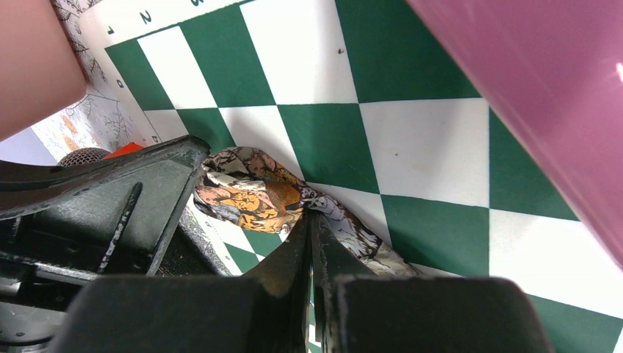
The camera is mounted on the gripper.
Query: Is the spot at (271,128) at a shallower depth than the spot at (84,107)?
Result: Yes
Query: Can you estimate how far the spot at (411,57) is from the spot at (602,90)? Measure in cm.
Result: Approx. 4.1 centimeters
Query: What's the z-distance of the spot at (469,248) from the camera? Measure in cm.
Result: Approx. 11.3 centimeters
Query: what is distance of the spot at (411,57) to the camera
Measure in cm.
Result: Approx. 8.4 centimeters
Query: Report the depth value at the spot at (196,222). Measure in cm.
Result: Approx. 25.7 centimeters
Query: Give me the depth of the spot at (602,90). Measure in cm.
Result: Approx. 6.6 centimeters
Query: Distance of the spot at (369,104) from the lens? Measure in cm.
Result: Approx. 10.0 centimeters
